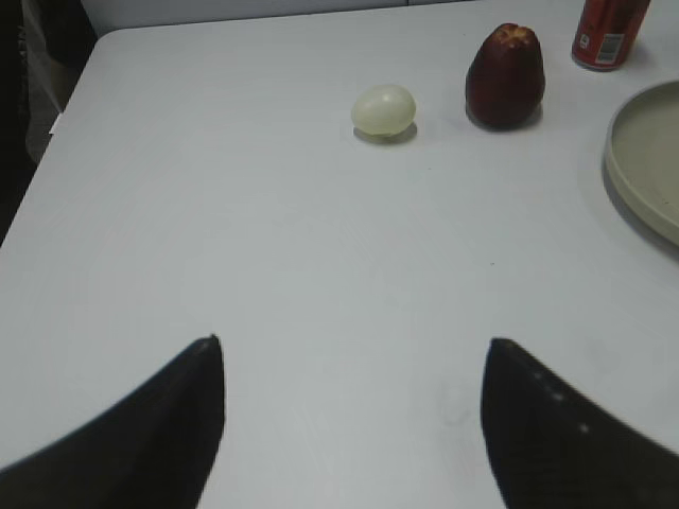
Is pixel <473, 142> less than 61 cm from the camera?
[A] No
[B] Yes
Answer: B
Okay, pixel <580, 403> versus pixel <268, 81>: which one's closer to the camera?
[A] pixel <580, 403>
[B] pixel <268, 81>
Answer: A
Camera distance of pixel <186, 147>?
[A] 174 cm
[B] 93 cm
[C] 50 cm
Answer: C
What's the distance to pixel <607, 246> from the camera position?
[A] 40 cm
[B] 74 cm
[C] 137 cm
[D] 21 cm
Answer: A
